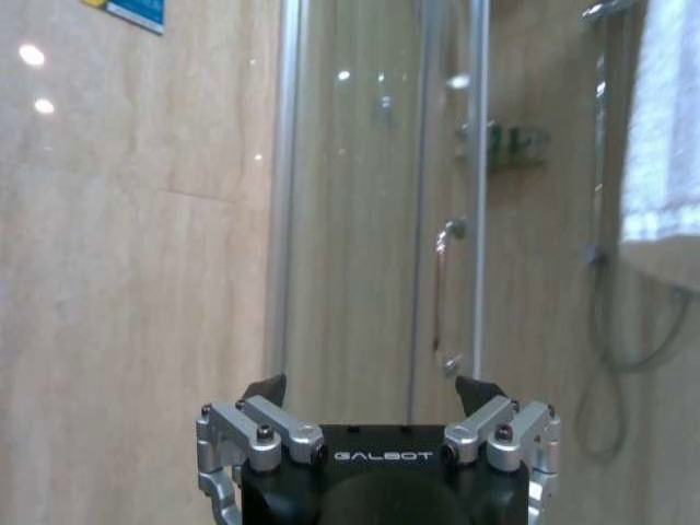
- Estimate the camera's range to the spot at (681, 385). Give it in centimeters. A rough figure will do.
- Approximately 82 cm.
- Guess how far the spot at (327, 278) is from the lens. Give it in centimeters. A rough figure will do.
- The spot at (327, 278) sits about 67 cm away.
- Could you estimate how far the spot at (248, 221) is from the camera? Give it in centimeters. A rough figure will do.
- Somewhere near 73 cm.
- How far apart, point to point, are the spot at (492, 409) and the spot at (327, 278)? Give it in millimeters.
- Just about 533 mm.
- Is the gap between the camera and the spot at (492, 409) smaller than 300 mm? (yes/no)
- Yes
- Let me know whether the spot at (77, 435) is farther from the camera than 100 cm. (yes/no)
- No
